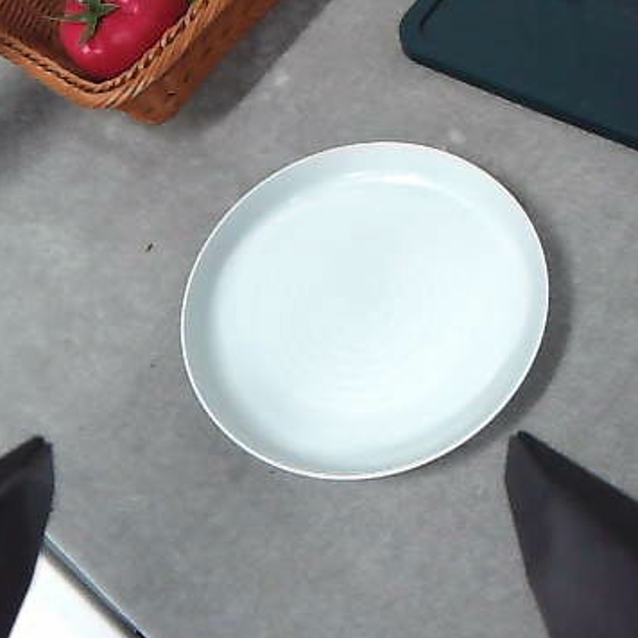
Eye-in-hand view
**How much is the width of the white plate @ (x=368, y=310)? Round it. Answer in a sentence.**
The real-world width of the white plate @ (x=368, y=310) is close to 0.18 m.

